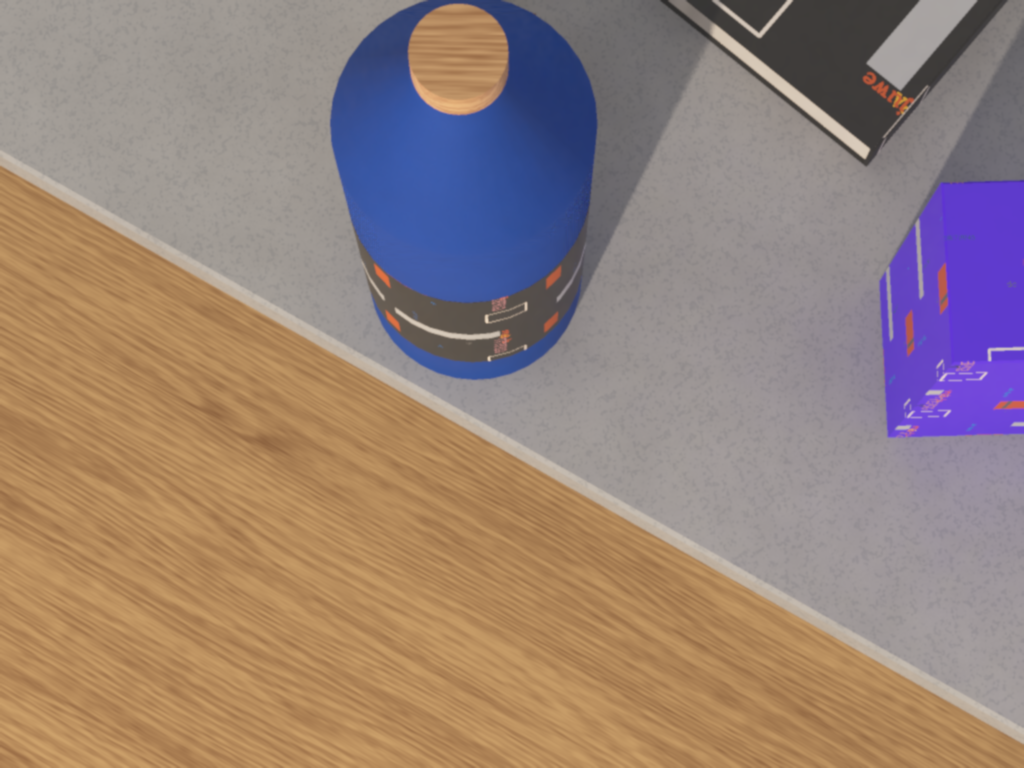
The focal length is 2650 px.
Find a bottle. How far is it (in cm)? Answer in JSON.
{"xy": [468, 181], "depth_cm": 83.7}
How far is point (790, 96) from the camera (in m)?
1.11
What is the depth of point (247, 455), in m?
1.72
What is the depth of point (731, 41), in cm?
110.5
